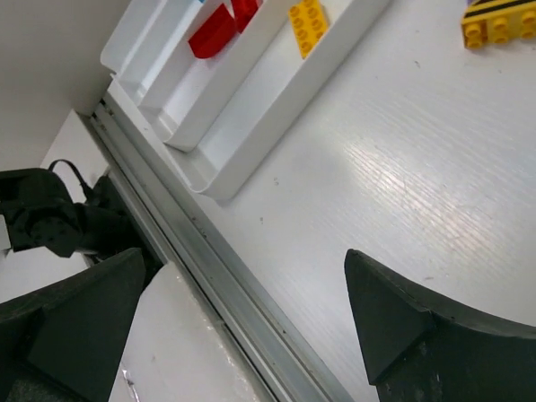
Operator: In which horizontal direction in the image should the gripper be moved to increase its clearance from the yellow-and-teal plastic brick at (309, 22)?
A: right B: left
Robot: B
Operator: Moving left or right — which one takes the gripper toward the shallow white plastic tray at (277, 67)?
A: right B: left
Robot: A
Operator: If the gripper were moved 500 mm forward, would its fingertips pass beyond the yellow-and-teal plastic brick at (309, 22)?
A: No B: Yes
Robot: B
